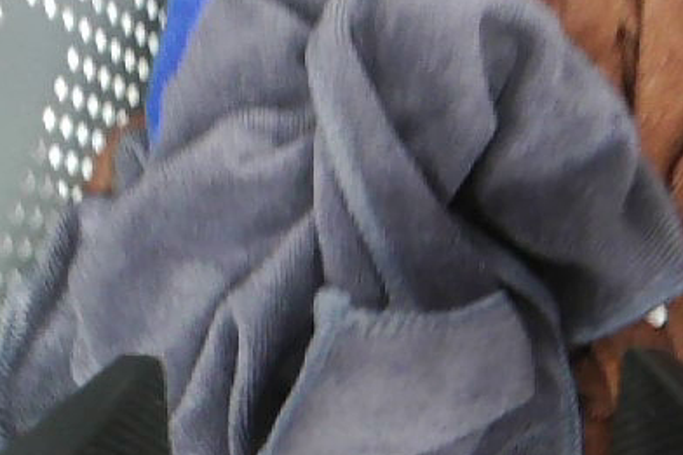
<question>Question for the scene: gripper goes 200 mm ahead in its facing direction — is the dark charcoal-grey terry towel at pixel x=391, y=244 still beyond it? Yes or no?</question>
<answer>no</answer>
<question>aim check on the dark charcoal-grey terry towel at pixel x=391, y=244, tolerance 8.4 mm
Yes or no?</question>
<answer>no</answer>
